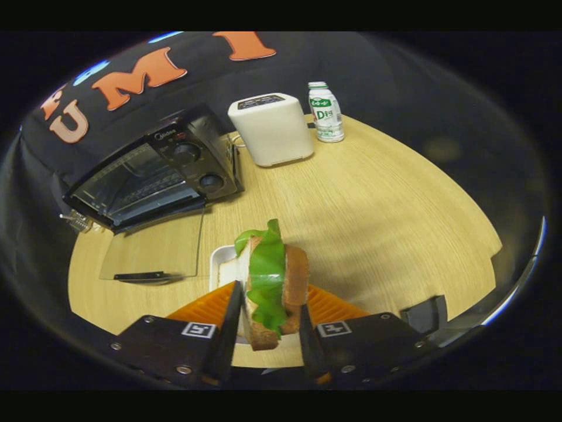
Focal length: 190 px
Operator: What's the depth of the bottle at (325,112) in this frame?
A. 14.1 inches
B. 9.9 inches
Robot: A.
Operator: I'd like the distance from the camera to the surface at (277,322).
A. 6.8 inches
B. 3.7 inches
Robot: B.
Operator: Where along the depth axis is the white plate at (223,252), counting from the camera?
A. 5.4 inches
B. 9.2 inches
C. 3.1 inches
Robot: B.
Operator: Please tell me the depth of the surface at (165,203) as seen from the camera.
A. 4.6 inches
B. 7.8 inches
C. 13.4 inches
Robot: C.
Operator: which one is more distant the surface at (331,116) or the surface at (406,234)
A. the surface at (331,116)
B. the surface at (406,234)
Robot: A.
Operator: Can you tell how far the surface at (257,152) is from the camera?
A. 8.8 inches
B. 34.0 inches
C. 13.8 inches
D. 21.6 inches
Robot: C.
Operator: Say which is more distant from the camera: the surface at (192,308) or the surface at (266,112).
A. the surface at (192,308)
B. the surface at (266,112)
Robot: B.
